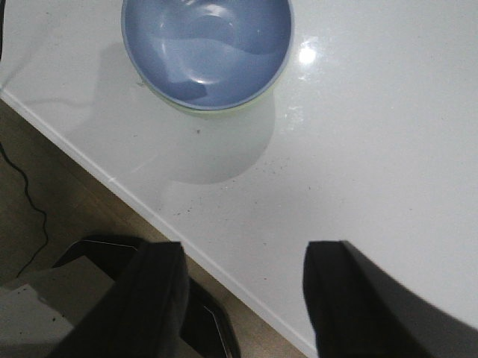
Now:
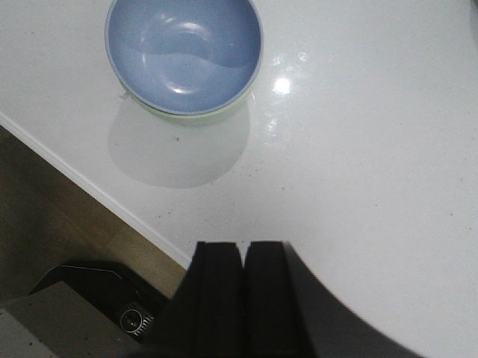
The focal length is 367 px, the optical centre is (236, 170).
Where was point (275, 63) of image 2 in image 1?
[304, 47]
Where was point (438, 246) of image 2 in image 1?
[476, 255]
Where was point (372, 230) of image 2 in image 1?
[404, 235]
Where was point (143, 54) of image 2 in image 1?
[162, 39]
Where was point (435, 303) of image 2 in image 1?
[467, 315]
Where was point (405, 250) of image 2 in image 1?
[439, 257]
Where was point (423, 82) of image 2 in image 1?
[469, 71]
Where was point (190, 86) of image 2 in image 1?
[212, 76]
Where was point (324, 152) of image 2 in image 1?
[355, 149]
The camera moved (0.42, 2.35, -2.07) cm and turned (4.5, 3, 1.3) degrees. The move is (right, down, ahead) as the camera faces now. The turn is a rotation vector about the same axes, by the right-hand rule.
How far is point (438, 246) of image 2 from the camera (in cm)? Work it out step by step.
Match in image 1: (476, 255)
Lens distortion: small
Corrected for the turn = (476, 255) rotated by (-4.5, -3, -1.3) degrees = (456, 277)
Disparity in y = 277 − 246 = 31 px
Pixels from centre = 277 − 170 = 107 px
Depth = (focal length × move down − pixels from centre × move ahead) / disparity = (367 × 2.35 − 107 × (-2.07)) / 31 = (862.45 − (-221.49)) / 31 = 1083.94 / 31 = 35.0 cm
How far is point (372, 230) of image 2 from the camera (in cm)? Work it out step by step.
Match in image 1: (404, 235)
Lens distortion: small
Corrected for the turn = (404, 235) rotated by (-4.5, -3, -1.3) degrees = (386, 260)
Disparity in y = 260 − 230 = 30 px
Pixels from centre = 260 − 170 = 90 px
Depth = (focal length × move down − pixels from centre × move ahead) / disparity = (367 × 2.35 − 90 × (-2.07)) / 30 = (862.45 − (-186.3)) / 30 = 1048.75 / 30 = 35.0 cm
